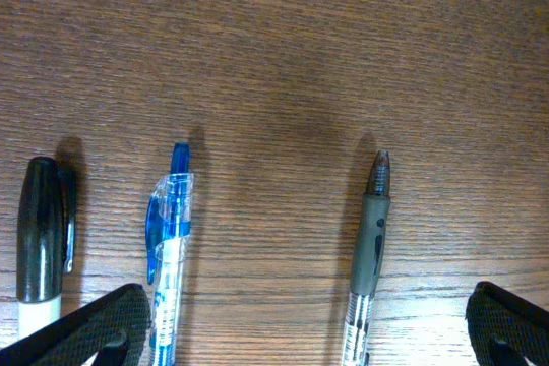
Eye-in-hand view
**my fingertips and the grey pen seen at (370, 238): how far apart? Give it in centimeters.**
4.0 centimeters

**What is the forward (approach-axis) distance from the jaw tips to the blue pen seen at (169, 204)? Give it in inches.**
1.2 inches

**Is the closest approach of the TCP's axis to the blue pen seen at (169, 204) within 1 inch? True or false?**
False

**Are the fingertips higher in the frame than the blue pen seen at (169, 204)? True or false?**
False

